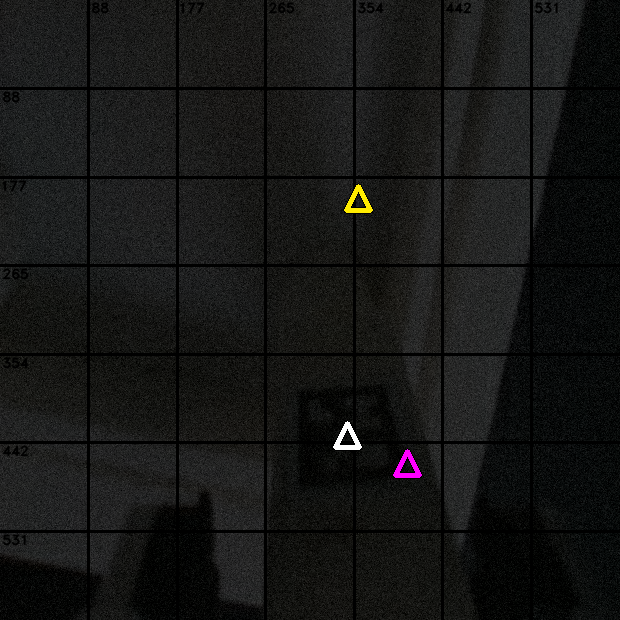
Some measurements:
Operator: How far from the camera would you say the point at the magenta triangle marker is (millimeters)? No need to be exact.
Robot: approx. 84 mm
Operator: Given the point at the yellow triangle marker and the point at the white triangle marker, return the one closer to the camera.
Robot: the point at the white triangle marker
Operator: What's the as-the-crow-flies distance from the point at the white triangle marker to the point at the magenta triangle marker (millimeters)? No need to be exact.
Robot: approx. 13 mm
